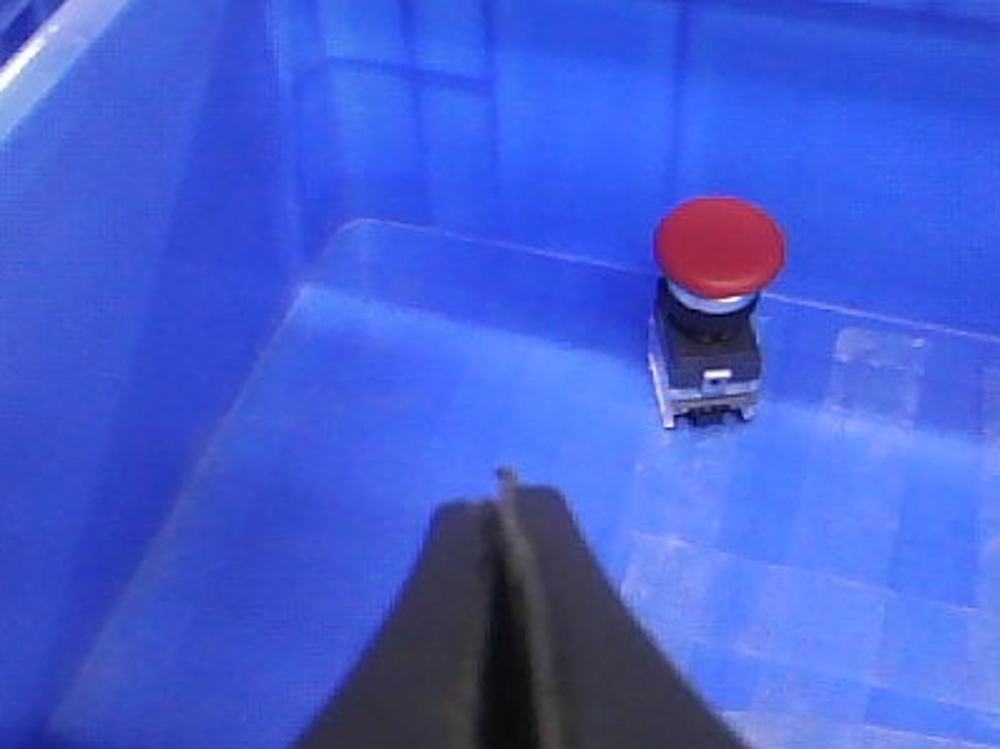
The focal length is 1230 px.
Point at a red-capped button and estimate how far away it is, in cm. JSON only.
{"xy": [717, 247], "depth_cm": 35.1}
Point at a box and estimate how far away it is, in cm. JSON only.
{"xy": [69, 478], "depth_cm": 31.8}
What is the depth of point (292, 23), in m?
0.392
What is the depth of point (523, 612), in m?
0.091
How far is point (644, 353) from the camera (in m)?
0.415
